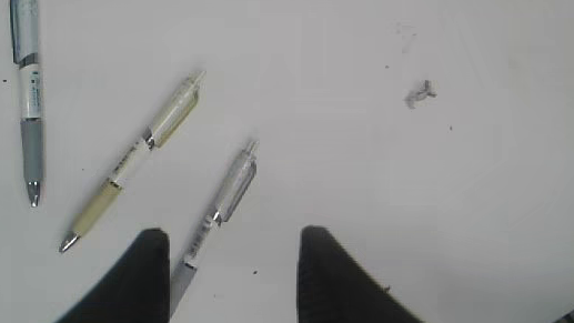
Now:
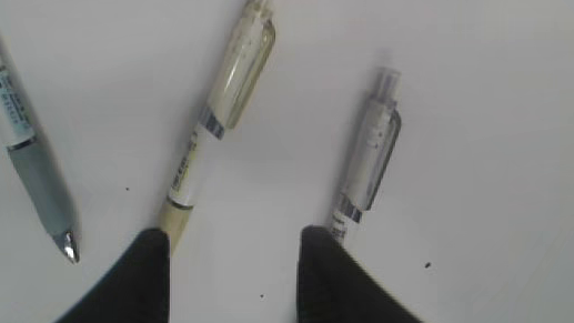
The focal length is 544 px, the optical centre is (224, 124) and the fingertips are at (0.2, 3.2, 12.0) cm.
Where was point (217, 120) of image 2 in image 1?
[152, 138]
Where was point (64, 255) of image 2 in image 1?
[29, 198]
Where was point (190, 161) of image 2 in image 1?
[129, 158]
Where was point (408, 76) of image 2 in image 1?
[262, 147]
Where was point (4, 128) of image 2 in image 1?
[25, 106]
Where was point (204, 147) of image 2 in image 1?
[141, 152]
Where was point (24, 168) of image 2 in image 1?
[27, 133]
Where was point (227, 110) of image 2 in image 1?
[159, 134]
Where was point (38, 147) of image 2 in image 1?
[39, 125]
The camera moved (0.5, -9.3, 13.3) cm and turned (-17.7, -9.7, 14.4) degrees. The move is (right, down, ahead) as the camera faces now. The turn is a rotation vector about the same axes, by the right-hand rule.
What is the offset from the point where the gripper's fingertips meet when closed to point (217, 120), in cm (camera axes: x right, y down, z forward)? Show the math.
Same point in image 1: (152, 138)
Lens distortion: small
With the camera's turn undone = (152, 138) rotated by (17.7, 9.7, -14.4) degrees = (228, -26)
Disparity in y = -26 - 120 = -146 px
Pixels from centre = -26 - 124 = -150 px
Depth = (focal length * move down - pixels from centre * move ahead) / disparity = (544 * (-9.3) - (-150) * 13.3) / (-146) = (-5059.2 - (-1995)) / (-146) = -3064.2 / (-146) = 21.0 cm
Right of the camera = (x - centre x) * depth / focal length = (217 - 224) * 21.0 / 544 = -0.3 cm
Down from the camera = (y - centre y) * depth / focal length = (120 - 124) * 21.0 / 544 = -0.2 cm
Offset = (right, down, depth) - fingertips = (-0.3, -0.2, 21.0) - (0.2, 3.2, 12.0) = (-0.5, -3.4, 9.0) cm
Between the fingers? no
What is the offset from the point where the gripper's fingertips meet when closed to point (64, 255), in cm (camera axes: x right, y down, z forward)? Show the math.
Same point in image 1: (29, 198)
Lens distortion: small
With the camera's turn undone = (29, 198) rotated by (17.7, 9.7, -14.4) degrees = (131, 63)
Disparity in y = 63 - 255 = -192 px
Pixels from centre = 63 - 124 = -61 px
Depth = (focal length * move down - pixels from centre * move ahead) / disparity = (544 * (-9.3) - (-61) * 13.3) / (-192) = (-5059.2 - (-811.3)) / (-192) = -4247.9 / (-192) = 22.1 cm
Right of the camera = (x - centre x) * depth / focal length = (64 - 224) * 22.1 / 544 = -6.5 cm
Down from the camera = (y - centre y) * depth / focal length = (255 - 124) * 22.1 / 544 = 5.3 cm
Offset = (right, down, depth) - fingertips = (-6.5, 5.3, 22.1) - (0.2, 3.2, 12.0) = (-6.7, 2.1, 10.1) cm
Between the fingers? no
